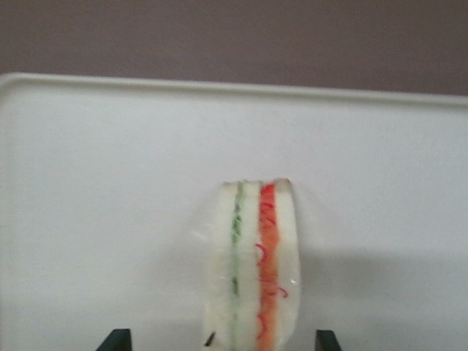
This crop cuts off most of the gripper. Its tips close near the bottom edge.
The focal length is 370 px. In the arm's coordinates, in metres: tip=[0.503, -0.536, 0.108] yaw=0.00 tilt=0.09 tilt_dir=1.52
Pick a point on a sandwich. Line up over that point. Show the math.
Sandwich: pixel (251, 304)
Where the gripper would land: (231, 306)
Offset right in the image ≈ 0.011 m
Offset up in the image ≈ 0.001 m
Image right, in the arm's axes = (cos(yaw), sin(yaw)) = (cos(0.00), sin(0.00)) = (1.000, 0.000)
Image up, in the arm's axes = (-sin(yaw), cos(yaw)) = (0.000, 1.000)
Move = offset right * image right + offset up * image up = 0.011 * (1.000, 0.000) + 0.001 * (0.000, 1.000) = (0.011, 0.001) m
Target = tip + move = (0.503, -0.536) + (0.011, 0.001) = (0.514, -0.535) m
Distance to move = sqrt(0.011^2 + 0.001^2) = 0.011 m
Lined up before the move (within 0.02 m)? 0.011 < 0.02, so yes
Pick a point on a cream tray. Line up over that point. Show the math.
Cream tray: pixel (89, 227)
Where the gripper would land: (231, 306)
Offset right in the image ≈ -0.103 m
Offset up in the image ≈ 0.042 m
Image right, in the arm's axes = (cos(yaw), sin(yaw)) = (cos(0.00), sin(0.00)) = (1.000, 0.000)
Image up, in the arm's axes = (-sin(yaw), cos(yaw)) = (0.000, 1.000)
Move = offset right * image right + offset up * image up = -0.103 * (1.000, 0.000) + 0.042 * (0.000, 1.000) = (-0.103, 0.042) m
Target = tip + move = (0.503, -0.536) + (-0.103, 0.042) = (0.400, -0.494) m
Distance to move = sqrt((-0.103)^2 + 0.042^2) = 0.111 m
Lined up before the move (within 0.02 m)? 0.111 >= 0.02, so no
